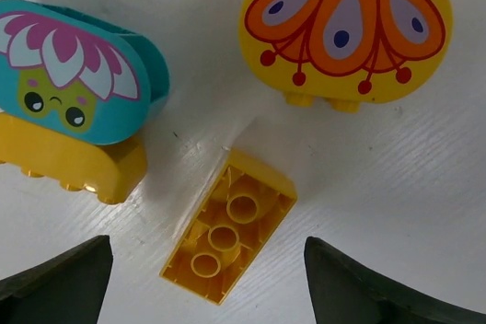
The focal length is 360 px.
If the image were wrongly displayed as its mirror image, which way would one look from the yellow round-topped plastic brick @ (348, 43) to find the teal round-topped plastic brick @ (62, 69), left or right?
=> right
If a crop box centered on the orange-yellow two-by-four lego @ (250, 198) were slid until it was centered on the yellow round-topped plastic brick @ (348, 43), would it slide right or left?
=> right
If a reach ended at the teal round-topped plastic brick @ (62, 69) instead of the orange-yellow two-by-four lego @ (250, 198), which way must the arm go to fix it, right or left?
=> right
